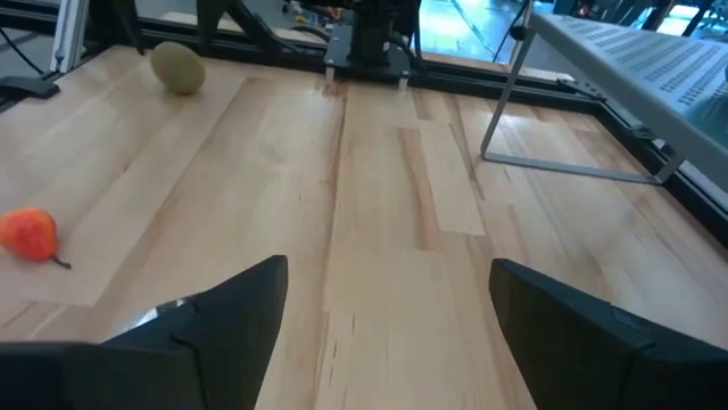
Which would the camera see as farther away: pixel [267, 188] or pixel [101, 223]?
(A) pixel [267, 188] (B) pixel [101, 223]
(A)
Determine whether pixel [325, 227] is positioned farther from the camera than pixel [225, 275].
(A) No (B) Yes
(B)
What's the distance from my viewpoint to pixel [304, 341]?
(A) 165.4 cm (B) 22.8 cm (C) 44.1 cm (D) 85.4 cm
(B)
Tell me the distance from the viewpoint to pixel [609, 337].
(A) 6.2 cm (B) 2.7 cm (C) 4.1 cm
(A)
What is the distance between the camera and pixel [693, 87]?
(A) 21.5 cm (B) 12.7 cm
(A)
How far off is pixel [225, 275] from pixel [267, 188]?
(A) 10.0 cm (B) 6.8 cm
(A)
